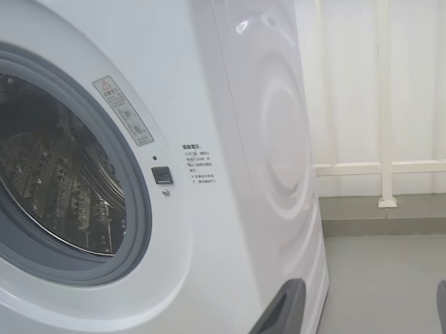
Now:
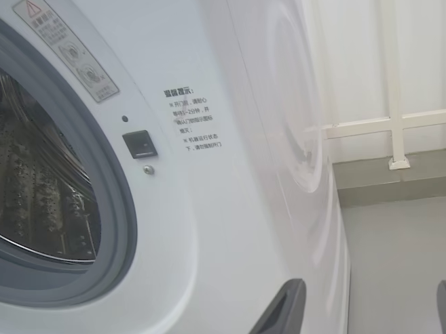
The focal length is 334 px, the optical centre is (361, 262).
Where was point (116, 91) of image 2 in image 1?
[151, 140]
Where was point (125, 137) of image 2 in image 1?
[153, 169]
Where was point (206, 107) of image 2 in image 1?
[207, 157]
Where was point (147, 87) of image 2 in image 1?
[171, 140]
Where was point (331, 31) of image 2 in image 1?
[338, 86]
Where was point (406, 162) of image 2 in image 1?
[394, 202]
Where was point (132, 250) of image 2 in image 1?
[144, 249]
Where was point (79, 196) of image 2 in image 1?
[105, 204]
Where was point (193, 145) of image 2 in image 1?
[197, 180]
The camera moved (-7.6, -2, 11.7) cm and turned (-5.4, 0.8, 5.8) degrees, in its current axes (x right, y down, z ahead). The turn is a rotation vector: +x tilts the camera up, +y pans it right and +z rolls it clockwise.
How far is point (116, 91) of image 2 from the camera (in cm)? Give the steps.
In image 1: (151, 140)
Lens distortion: too large to triangulate
Depth ≈ 25.8 cm
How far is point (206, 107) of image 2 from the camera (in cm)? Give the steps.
In image 1: (207, 157)
Lens distortion: small
Corrected for the turn = (207, 157) rotated by (5.4, -0.8, -5.8) degrees = (184, 138)
Shift in y = 138 - 107 = 31 px
Pixels from centre = 138 - 262 = -124 px
Depth = (focal length * move down - pixels from centre * move ahead) / shift = (334 * (-2) - (-124) * 11.7) / 31 = (-668 - (-1450.8)) / 31 = 782.8 / 31 = 25.3 cm
